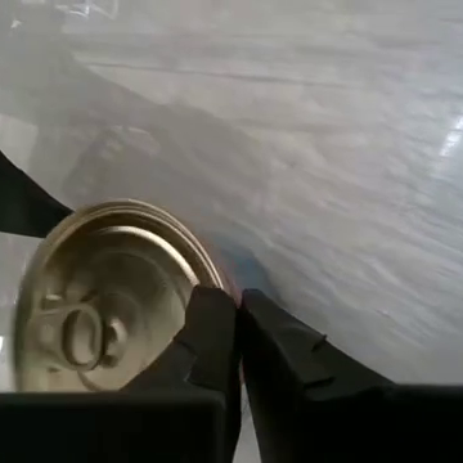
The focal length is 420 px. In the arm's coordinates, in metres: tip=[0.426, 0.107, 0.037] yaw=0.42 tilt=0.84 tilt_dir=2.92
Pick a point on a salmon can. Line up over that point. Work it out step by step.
Salmon can: pixel (120, 264)
Going straight down, the gripper lands at: (303, 299)
Gap right in the image ≈ -0.035 m
Gap up in the image ≈ 0.011 m
Image right, in the arm's axes = (cos(yaw), sin(yaw)) = (cos(0.42), sin(0.42)) = (0.913, 0.408)
Image up, in the arm's axes = (-sin(yaw), cos(yaw)) = (-0.408, 0.913)
Move = gap right × image right + gap up × image up = -0.035 × (0.913, 0.408) + 0.011 × (-0.408, 0.913) = (-0.036, -0.004) m
Goal = tip + move = (0.426, 0.107) + (-0.036, -0.004) = (0.390, 0.103) m
Length of the move = √((-0.036)² + (-0.004)²) = 0.036 m
Already lined up (within 0.02 m)? 0.036 ≥ 0.02, so no
